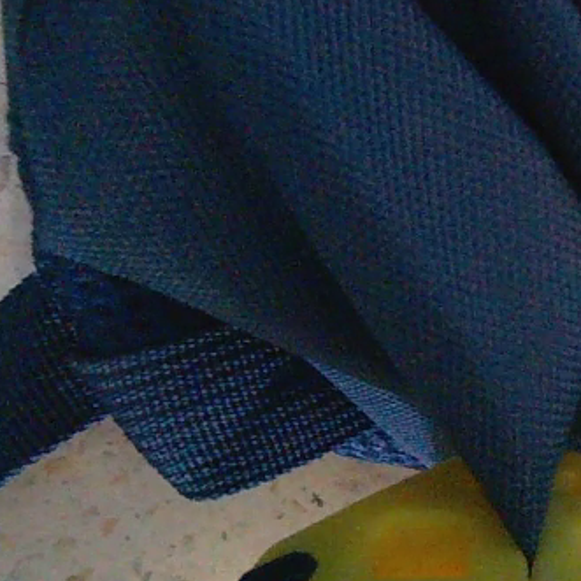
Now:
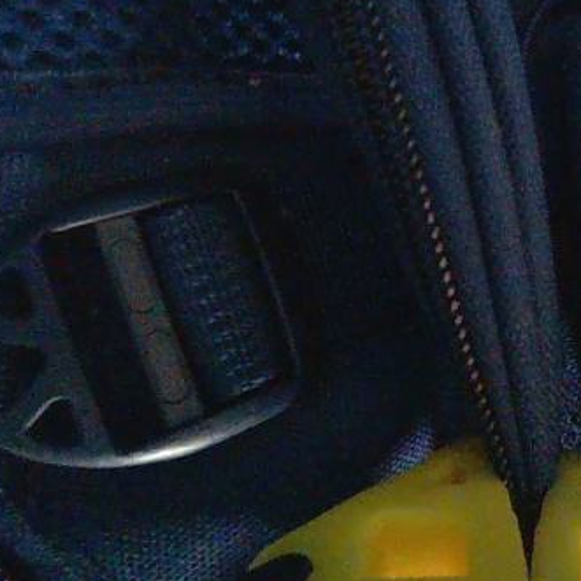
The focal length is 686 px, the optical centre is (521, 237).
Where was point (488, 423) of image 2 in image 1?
moved
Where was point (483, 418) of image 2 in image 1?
moved
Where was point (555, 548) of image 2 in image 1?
on the gripper
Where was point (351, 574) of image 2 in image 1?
on the gripper
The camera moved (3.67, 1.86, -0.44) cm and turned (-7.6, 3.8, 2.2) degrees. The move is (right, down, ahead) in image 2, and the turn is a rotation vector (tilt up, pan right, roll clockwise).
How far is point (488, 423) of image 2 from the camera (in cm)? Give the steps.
In image 1: it moved, so can't triangulate
Depth by eye ≈ 8.0 cm
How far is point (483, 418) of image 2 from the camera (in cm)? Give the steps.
In image 1: it moved, so can't triangulate
Depth by eye ≈ 8.0 cm
